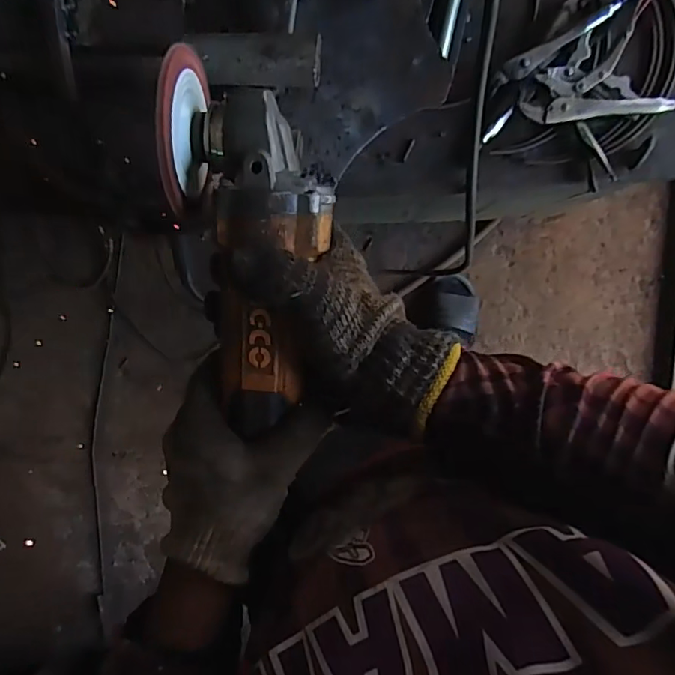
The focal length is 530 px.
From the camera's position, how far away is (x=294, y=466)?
1.096ft

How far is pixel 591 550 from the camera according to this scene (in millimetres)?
235

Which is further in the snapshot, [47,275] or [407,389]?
[47,275]

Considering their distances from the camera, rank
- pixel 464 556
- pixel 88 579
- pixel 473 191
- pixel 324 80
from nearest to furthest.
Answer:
pixel 464 556 < pixel 324 80 < pixel 473 191 < pixel 88 579

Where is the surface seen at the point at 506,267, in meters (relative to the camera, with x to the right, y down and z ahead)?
(0.372, -0.153, 1.222)

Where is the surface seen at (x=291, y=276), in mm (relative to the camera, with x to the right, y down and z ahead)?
(-26, -34, 294)

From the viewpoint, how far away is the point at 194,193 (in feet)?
1.104

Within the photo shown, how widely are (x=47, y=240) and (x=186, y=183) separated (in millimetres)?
1092

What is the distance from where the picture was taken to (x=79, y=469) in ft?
4.343

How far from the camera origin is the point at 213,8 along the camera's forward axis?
0.402m

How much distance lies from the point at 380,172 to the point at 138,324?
0.822m

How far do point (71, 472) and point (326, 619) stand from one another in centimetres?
128.5

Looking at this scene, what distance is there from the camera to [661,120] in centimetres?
67.0

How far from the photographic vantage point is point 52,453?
4.368 ft

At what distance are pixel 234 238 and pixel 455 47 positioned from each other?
1.713 feet

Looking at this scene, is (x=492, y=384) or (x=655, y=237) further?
(x=655, y=237)

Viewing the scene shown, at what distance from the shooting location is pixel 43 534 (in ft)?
4.359

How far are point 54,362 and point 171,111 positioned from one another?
1205 millimetres

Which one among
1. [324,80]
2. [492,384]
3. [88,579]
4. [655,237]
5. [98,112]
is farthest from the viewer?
[88,579]

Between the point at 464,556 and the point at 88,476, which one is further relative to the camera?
the point at 88,476

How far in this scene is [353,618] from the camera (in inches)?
10.37

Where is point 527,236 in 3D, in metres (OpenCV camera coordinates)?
(0.410, -0.219, 1.209)

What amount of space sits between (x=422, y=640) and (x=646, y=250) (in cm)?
118.0
